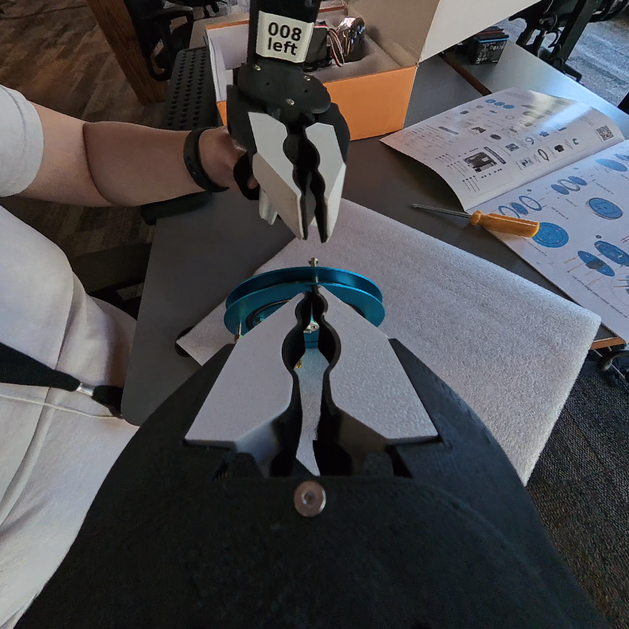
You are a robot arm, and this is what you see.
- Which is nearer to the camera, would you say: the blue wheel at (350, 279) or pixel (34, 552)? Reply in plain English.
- The nearer one is the blue wheel at (350, 279).
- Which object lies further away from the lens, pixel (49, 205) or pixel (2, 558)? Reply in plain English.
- It would be pixel (49, 205).
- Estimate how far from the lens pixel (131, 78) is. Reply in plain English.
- Looks like 2.034 meters.
